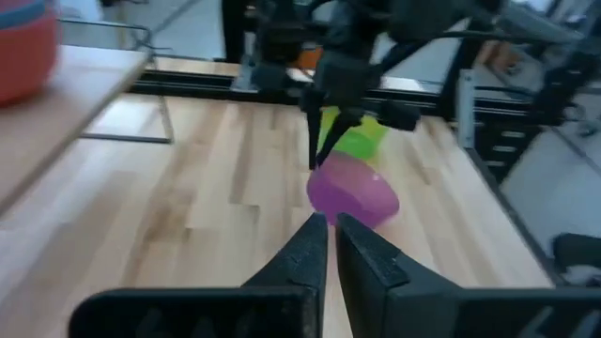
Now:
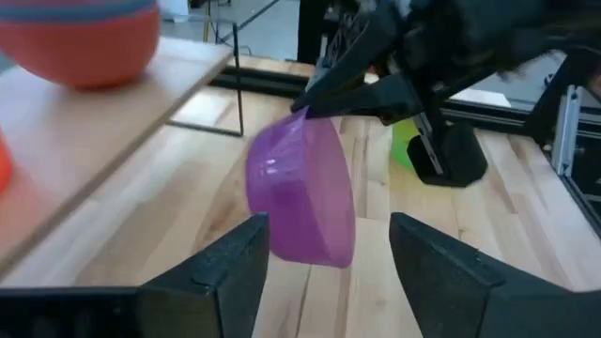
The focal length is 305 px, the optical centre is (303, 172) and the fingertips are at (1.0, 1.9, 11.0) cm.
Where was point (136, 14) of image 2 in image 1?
[30, 25]
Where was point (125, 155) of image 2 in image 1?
[33, 177]
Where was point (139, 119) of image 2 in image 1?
[48, 136]
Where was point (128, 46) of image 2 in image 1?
[22, 59]
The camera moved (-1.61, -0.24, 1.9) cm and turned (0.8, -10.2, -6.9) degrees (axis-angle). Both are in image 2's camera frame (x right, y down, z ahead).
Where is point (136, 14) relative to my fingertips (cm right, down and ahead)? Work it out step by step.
Match in image 1: (30, 25)
Lens distortion: small
With the camera's turn undone = (30, 25) rotated by (-0.8, 10.2, 6.9) degrees = (132, 23)
Shift in y = 23 - 14 = 9 px, too small to triangulate
Depth ~ 26.2 cm
Right of the camera ~ -14.5 cm
Down from the camera ~ -13.7 cm
Offset = (right, down, depth) - fingertips = (-14.5, -13.7, 26.2) - (1.0, 1.9, 11.0) = (-15.5, -15.6, 15.2) cm
Would closing now pinch that exact spot? no
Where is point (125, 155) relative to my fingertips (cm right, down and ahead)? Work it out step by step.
Match in image 1: (33, 177)
Lens distortion: small
With the camera's turn undone = (33, 177) rotated by (-0.8, 10.2, 6.9) degrees = (118, 155)
Shift in x = 118 - 125 = -7 px, too small to triangulate
Depth ~ 24.3 cm
Right of the camera = (x - centre x) * depth / focal length = (125 - 303) * 24.3 / 305 = -14.2 cm
Down from the camera = (y - centre y) * depth / focal length = (155 - 172) * 24.3 / 305 = -1.4 cm
Offset = (right, down, depth) - fingertips = (-14.2, -1.4, 24.3) - (1.0, 1.9, 11.0) = (-15.2, -3.3, 13.3) cm
Would closing now pinch that exact spot? no
